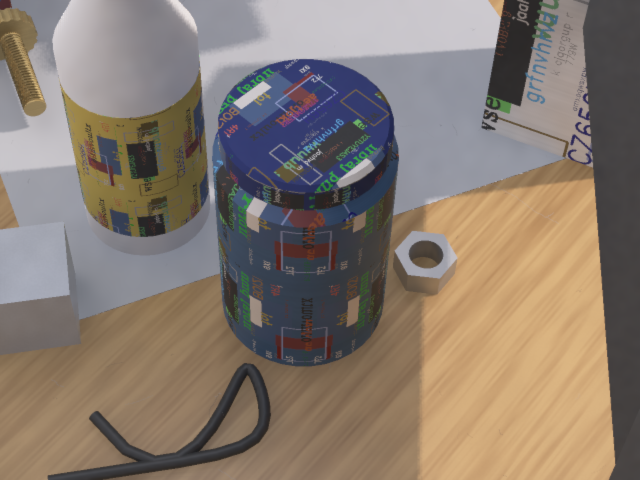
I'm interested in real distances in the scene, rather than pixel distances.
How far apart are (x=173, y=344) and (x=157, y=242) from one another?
0.171 ft

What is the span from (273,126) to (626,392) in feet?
0.544

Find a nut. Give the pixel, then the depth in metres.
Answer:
[430,250], 0.633 metres

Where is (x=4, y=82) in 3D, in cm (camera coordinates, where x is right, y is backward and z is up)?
(-16.6, -69.9, 8.3)

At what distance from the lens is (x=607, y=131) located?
1.723ft

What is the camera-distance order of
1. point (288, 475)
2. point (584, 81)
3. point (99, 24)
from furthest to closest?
point (584, 81)
point (288, 475)
point (99, 24)

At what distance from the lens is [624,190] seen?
1.593 feet

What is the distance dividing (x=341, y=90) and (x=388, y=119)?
2.3 cm

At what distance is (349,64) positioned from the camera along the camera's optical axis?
71.1 centimetres

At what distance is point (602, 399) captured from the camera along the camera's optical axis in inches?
23.39

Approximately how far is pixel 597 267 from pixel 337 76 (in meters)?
0.183

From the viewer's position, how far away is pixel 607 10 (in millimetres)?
542

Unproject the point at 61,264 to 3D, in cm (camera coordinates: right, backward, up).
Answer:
(-11.3, -58.2, -1.1)

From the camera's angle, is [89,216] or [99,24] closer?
[99,24]

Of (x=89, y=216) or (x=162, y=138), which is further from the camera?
(x=89, y=216)

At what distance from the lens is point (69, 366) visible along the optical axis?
23.57 inches

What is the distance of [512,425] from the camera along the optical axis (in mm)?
585

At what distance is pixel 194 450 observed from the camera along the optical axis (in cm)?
57.0
